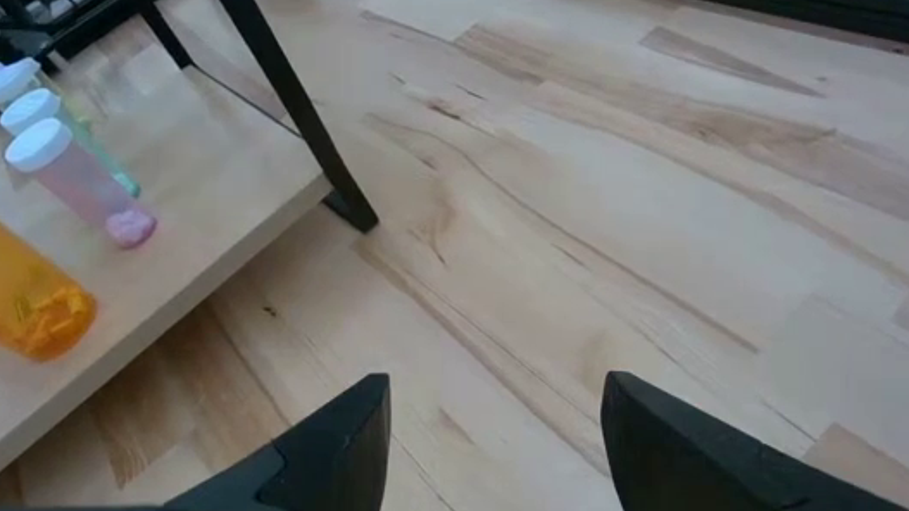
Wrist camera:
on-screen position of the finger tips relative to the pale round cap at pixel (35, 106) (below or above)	below
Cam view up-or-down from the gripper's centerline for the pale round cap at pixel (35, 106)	up
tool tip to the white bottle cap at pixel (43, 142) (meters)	0.235
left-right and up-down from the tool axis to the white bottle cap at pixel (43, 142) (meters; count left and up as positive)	+0.179, +0.035
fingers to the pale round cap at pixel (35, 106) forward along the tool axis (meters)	0.178
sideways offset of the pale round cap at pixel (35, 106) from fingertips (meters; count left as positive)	+0.200
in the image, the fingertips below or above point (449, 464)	above
